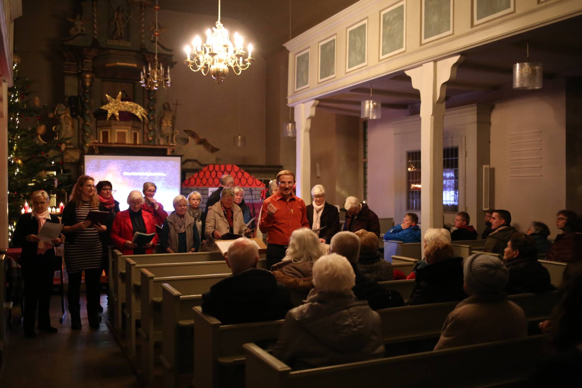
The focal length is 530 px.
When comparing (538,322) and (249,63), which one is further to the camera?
(249,63)

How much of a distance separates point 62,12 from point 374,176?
855 centimetres

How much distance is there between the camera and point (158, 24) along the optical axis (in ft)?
44.7

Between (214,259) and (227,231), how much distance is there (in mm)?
404

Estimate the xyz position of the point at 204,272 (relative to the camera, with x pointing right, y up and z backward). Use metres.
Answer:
(-0.81, -0.74, -4.97)

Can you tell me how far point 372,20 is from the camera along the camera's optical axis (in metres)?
7.07

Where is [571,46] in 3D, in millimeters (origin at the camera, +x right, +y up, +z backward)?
(3451, 1820, -6496)

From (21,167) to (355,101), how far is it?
5.74 metres

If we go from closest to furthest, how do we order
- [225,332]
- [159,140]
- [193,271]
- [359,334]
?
[359,334], [225,332], [193,271], [159,140]

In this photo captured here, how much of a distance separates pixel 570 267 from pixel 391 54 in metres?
5.30

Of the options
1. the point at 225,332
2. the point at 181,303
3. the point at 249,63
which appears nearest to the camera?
the point at 225,332

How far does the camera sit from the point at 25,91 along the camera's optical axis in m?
8.87

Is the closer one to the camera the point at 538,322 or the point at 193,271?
the point at 538,322

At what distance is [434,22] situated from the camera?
19.8ft

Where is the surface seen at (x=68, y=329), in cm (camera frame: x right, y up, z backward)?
(-230, -140, -547)

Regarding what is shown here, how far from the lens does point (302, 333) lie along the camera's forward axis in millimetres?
2271

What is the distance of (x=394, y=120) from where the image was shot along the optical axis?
11.1m

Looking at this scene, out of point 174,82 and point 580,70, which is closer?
point 580,70

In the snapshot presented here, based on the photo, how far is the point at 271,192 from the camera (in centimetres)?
759

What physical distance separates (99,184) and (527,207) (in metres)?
6.30

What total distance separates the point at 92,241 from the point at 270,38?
9.88m

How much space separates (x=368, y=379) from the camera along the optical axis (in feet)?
6.96

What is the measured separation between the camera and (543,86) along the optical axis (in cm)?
795
